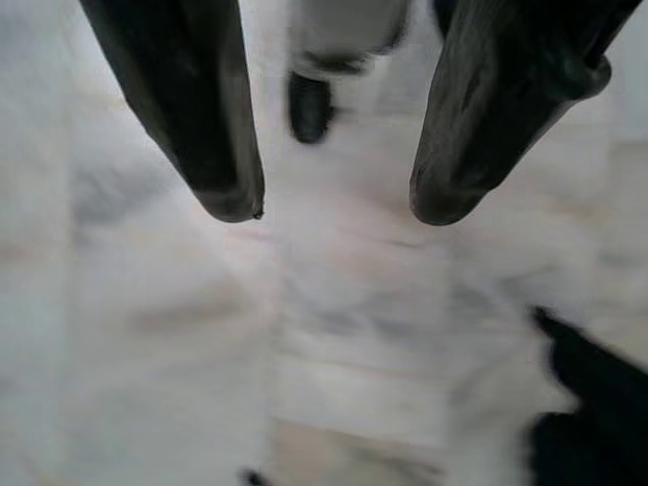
Q1. is the spot at pixel x=106, y=141 further away than 40 in from cam
A: No
B: Yes
A1. A

Q2. depth from camera for the spot at pixel x=142, y=203
A: 64.4 in
B: 40.1 in
C: 24.9 in
D: 103.5 in
A2. C

Q3. What's the camera depth reading for the spot at pixel x=282, y=396?
A: 27.4 in
B: 49.9 in
A3. A

Q4. how about the spot at pixel x=410, y=451, is it farther than 20 in from the camera
A: Yes
B: No
A4. A

Q5. Between the spot at pixel x=143, y=201 and the spot at pixel x=349, y=479, how much farther out is the latter?
A: 4.9 in
B: 1.8 in
C: 3.5 in
D: 2.5 in
A5. A

